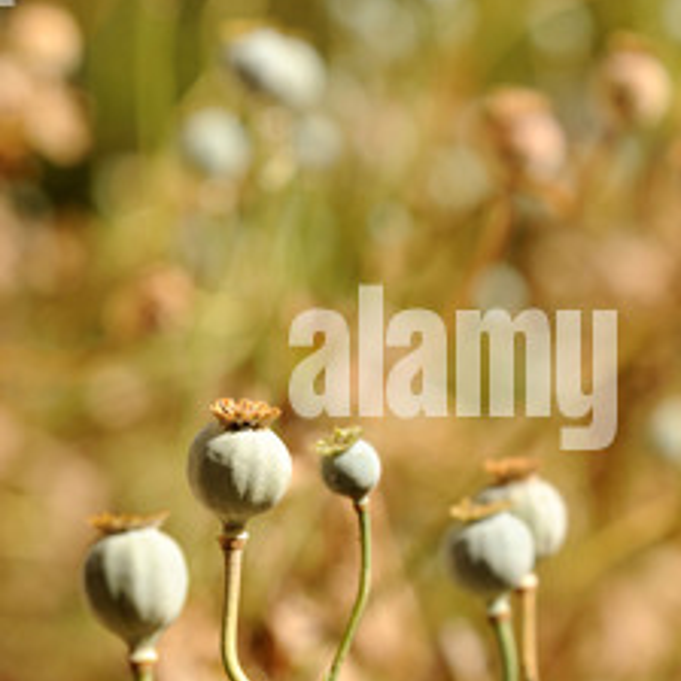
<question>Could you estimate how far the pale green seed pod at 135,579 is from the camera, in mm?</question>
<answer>approx. 715 millimetres</answer>
